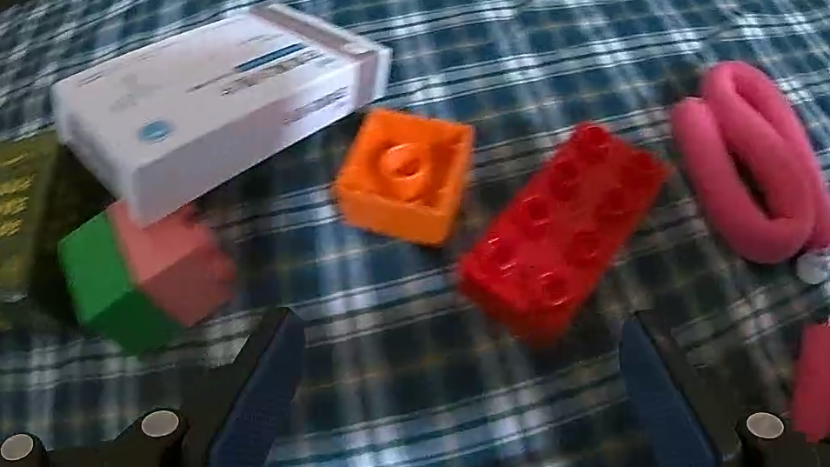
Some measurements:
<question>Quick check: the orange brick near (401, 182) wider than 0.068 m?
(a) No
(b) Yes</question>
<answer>(a)</answer>
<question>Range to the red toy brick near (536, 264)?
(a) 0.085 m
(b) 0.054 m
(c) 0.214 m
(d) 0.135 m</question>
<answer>(d)</answer>
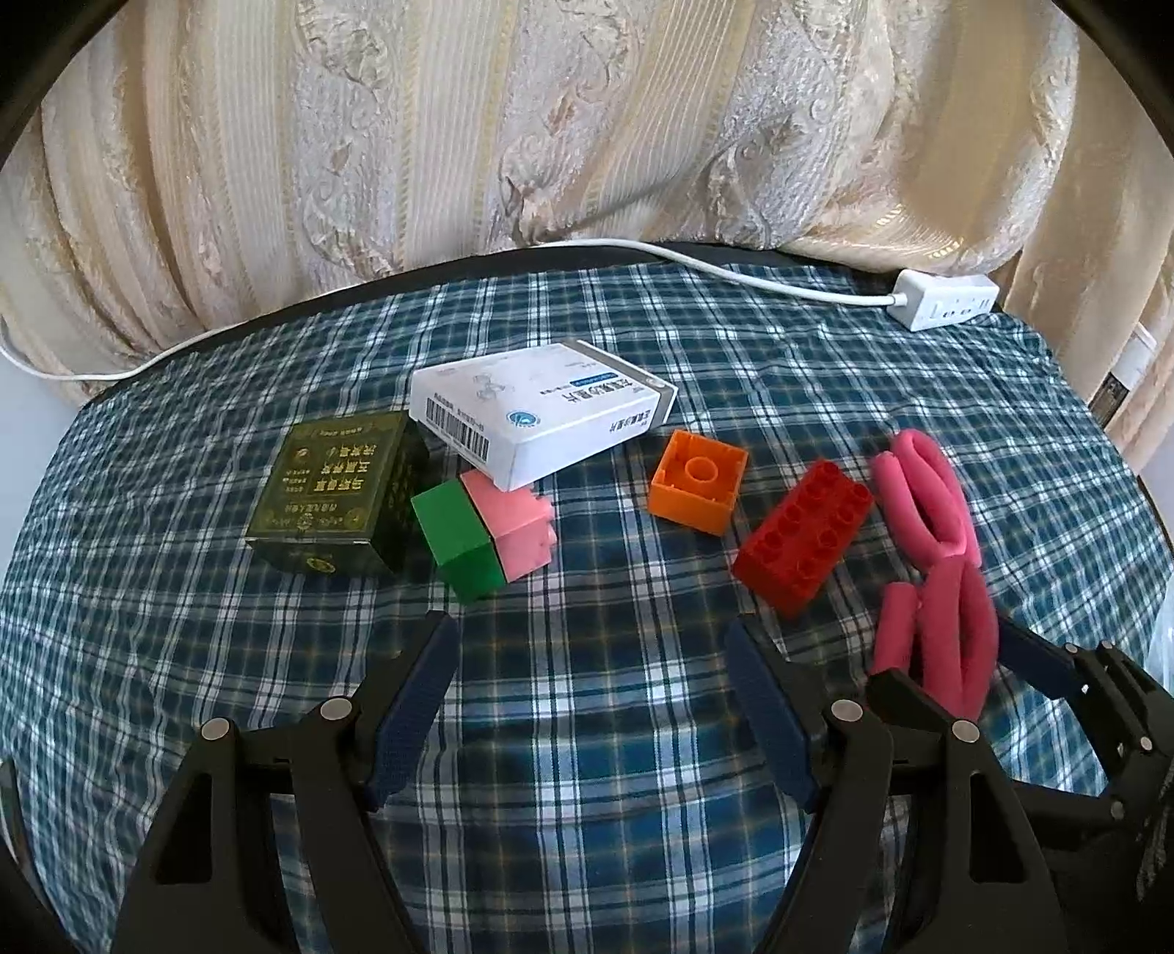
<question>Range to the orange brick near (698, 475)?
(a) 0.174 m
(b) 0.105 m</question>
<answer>(a)</answer>
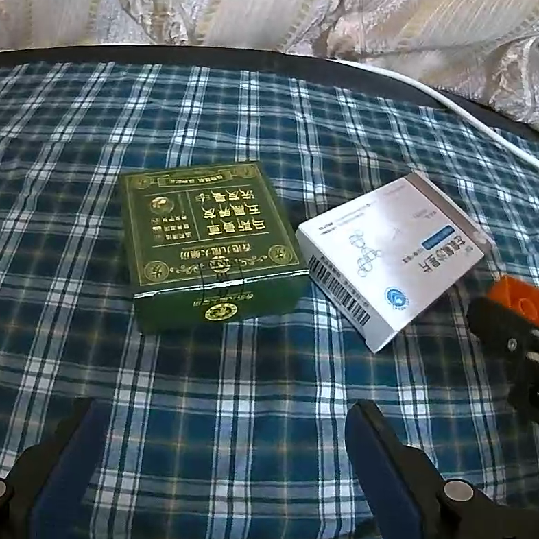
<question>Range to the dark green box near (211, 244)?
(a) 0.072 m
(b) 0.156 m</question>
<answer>(b)</answer>
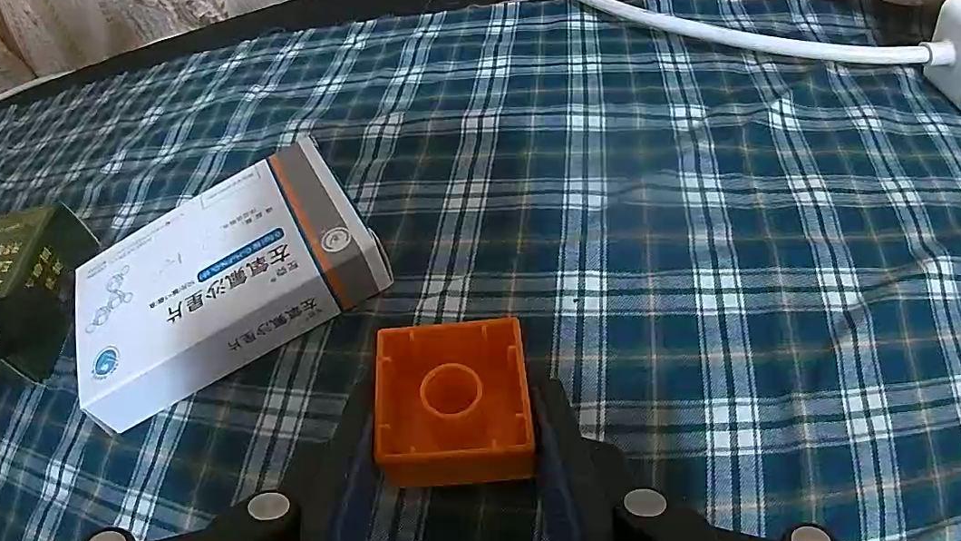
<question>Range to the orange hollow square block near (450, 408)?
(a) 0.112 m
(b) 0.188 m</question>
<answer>(a)</answer>
